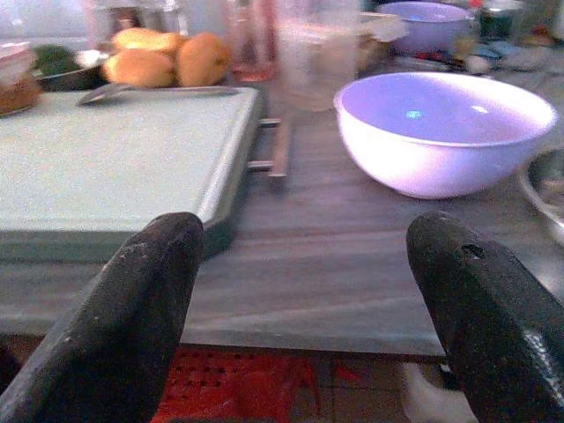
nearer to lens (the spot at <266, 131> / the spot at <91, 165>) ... spot at <91, 165>
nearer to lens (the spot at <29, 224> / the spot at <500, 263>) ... spot at <500, 263>
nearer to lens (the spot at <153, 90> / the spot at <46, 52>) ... spot at <153, 90>
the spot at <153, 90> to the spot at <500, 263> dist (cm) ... 43.7
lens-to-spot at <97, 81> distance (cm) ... 49.9
